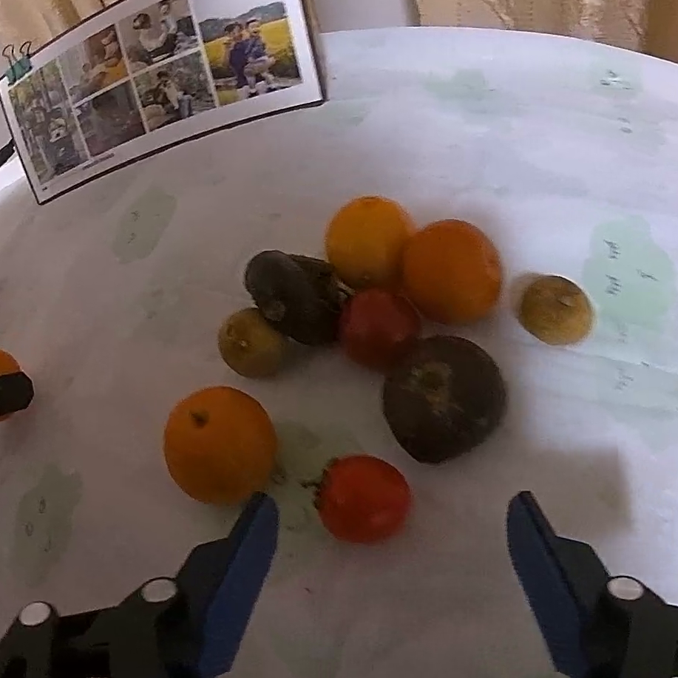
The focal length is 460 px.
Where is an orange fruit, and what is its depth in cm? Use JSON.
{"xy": [218, 433], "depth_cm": 13.1}
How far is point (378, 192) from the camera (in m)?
0.220
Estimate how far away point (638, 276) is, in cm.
17.1
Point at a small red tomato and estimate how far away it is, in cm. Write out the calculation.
Pixel: (362, 500)
Edges: (317, 493), (409, 506)
Size in the image = sqrt((409 - 317)^2 + (506 - 493)^2) = 93 px
Physical size: about 2.7 cm
Distance from the camera = focal length * physical size / size in the image = 460 * 2.7 / 93 = 13.4 cm
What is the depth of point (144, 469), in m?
0.161
